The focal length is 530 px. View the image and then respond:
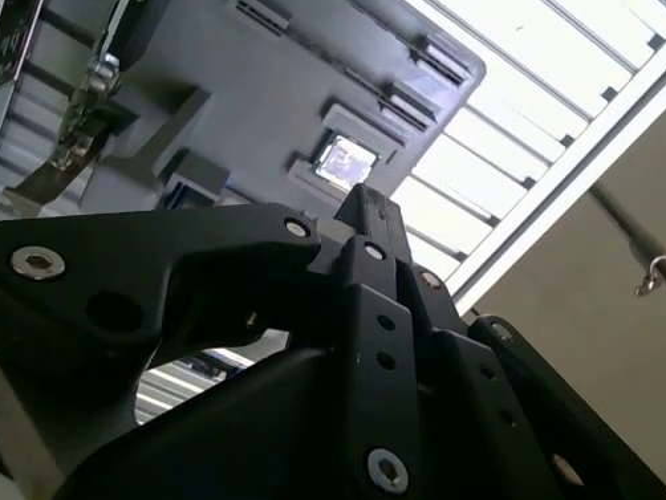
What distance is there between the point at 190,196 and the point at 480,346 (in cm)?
28.0

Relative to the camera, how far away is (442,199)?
0.39m

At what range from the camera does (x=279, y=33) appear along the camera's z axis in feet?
0.99

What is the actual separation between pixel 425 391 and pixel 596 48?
12.53 inches

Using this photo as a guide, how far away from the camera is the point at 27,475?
0.07 metres

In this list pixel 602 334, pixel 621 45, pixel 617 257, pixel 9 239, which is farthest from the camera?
pixel 602 334

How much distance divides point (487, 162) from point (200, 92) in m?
0.20

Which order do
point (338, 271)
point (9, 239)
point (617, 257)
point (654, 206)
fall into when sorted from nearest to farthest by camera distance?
point (9, 239), point (338, 271), point (654, 206), point (617, 257)

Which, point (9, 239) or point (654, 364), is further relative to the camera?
point (654, 364)

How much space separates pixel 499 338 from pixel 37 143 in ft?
1.23

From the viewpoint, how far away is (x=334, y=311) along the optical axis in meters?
0.10

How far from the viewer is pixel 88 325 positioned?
2.64 inches

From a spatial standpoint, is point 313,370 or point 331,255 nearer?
point 313,370

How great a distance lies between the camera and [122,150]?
1.197 feet

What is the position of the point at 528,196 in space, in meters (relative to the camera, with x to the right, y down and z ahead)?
(0.147, -0.040, 0.387)

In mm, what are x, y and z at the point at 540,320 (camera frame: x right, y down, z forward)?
(599, 203, 1496)

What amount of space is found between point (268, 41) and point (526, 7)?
16.2cm

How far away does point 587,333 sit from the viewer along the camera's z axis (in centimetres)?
152.6

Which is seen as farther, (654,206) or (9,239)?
(654,206)

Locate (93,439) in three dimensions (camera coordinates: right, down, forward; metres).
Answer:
(-0.030, 0.024, 0.067)

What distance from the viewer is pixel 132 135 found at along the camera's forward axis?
364mm

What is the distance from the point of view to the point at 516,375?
10.4cm

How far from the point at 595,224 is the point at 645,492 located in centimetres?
137.2
